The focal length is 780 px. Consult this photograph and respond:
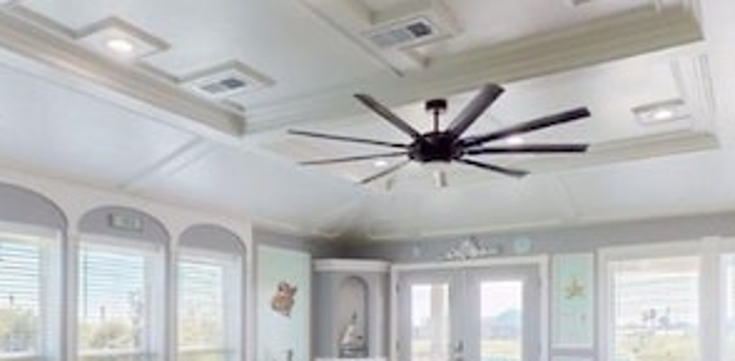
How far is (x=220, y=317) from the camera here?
24.8 feet

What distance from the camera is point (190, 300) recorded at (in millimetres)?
7196

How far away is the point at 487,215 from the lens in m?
8.20

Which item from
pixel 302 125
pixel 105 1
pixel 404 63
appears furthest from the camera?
pixel 302 125

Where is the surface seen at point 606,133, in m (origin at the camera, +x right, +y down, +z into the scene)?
(1.74, -0.33, 5.78)

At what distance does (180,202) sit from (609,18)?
14.4 feet

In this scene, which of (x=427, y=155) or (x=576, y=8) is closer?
(x=576, y=8)

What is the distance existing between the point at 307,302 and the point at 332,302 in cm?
30

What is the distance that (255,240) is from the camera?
7899 millimetres

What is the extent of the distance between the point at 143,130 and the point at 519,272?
4392 mm

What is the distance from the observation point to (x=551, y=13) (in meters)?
3.72

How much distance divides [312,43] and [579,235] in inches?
188

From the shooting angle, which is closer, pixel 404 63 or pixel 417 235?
pixel 404 63

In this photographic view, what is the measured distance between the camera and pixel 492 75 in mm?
4276

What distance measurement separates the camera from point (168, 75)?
4.61 meters

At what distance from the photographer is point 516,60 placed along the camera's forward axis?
164 inches

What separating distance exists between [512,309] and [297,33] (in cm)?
515

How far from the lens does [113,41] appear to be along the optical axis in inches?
157

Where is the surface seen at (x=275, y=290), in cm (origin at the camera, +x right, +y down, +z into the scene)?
(-97, 115, 807)

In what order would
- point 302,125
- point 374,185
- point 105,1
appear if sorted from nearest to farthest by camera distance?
point 105,1 → point 302,125 → point 374,185

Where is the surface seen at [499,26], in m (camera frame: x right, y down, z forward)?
(0.63, -0.74, 3.86)

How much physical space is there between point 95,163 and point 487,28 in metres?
3.32

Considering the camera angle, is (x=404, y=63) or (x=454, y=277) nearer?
(x=404, y=63)
